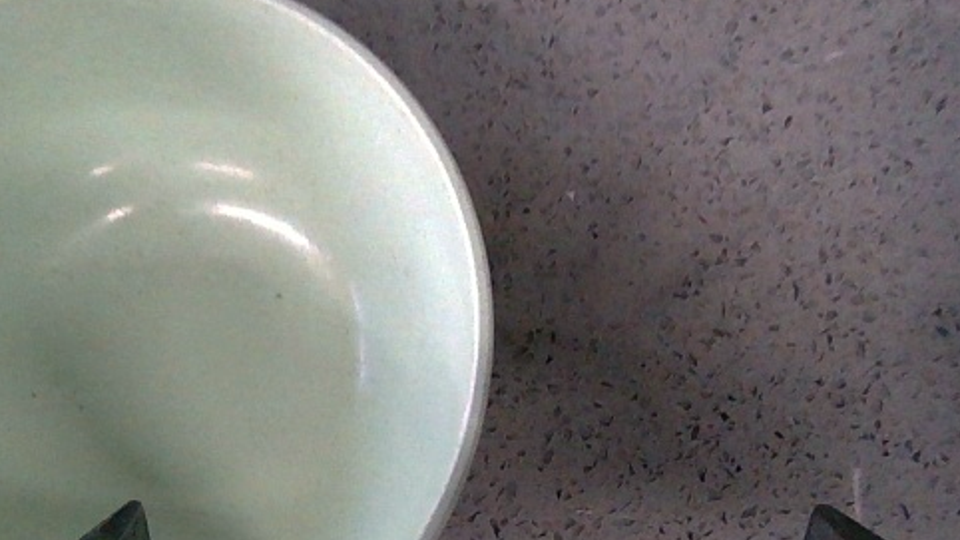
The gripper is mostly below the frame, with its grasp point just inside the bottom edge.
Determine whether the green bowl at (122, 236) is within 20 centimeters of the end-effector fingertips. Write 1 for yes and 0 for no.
1

